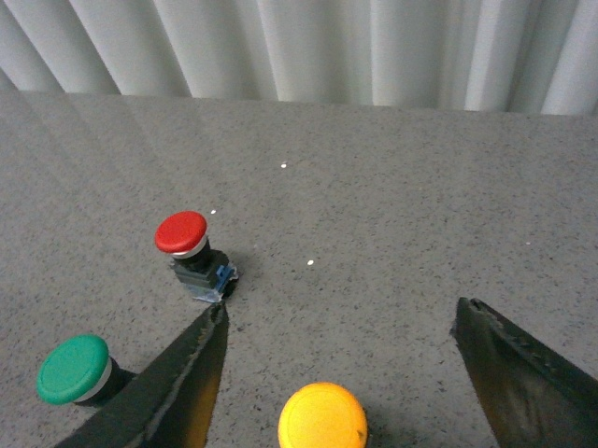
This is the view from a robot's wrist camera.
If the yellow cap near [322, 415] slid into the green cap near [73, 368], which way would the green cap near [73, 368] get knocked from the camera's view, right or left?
Left
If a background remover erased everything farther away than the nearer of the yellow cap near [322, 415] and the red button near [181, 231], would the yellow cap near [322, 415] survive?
Yes
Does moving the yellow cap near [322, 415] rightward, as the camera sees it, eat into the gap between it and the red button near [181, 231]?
No
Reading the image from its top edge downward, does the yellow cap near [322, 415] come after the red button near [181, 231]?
Yes
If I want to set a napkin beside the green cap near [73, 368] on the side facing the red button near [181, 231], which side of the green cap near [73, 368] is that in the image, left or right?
Right
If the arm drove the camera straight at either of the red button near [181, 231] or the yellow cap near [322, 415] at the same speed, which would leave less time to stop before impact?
The yellow cap
